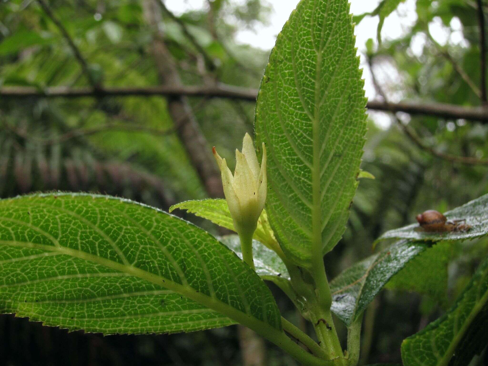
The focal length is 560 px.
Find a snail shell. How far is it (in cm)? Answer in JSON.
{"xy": [432, 221], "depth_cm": 20.8}
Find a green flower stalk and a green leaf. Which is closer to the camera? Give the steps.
Green flower stalk: at (244, 192), depth ≈ 17.7 cm
Green leaf: at (226, 219), depth ≈ 19.8 cm
Comparison: 17.7 < 19.8
Closer to the camera: green flower stalk
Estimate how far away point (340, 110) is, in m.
0.186
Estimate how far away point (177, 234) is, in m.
0.172
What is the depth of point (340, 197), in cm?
19.1
